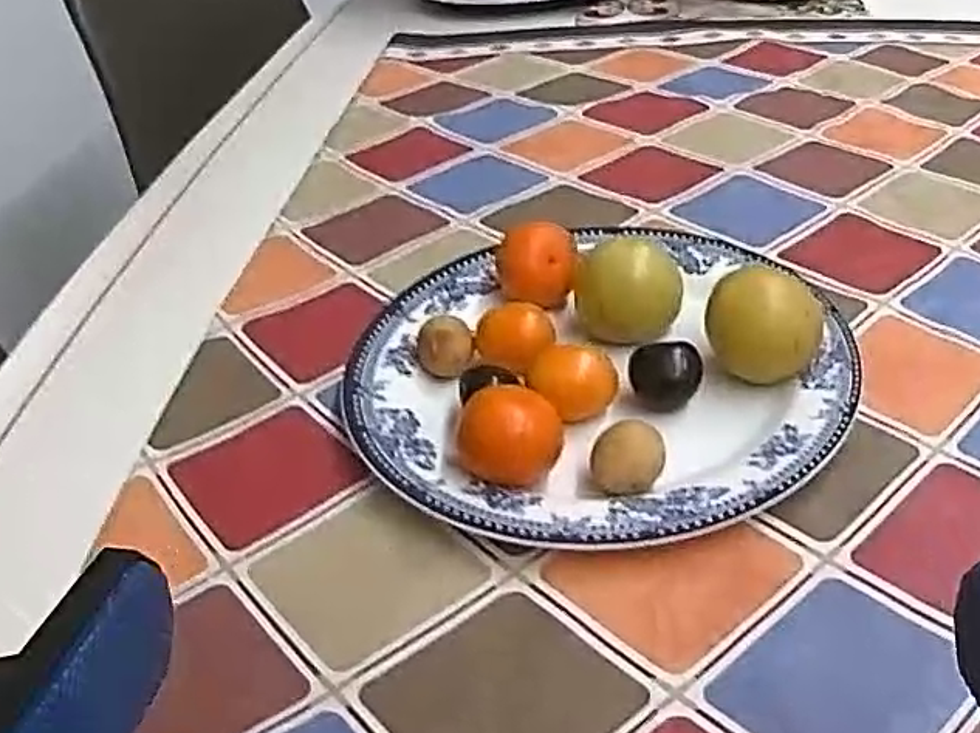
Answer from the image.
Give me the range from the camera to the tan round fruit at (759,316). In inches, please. About 14.9 in.
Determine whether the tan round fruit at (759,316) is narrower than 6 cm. Yep.
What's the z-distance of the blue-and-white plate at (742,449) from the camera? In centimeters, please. About 35.7 cm.
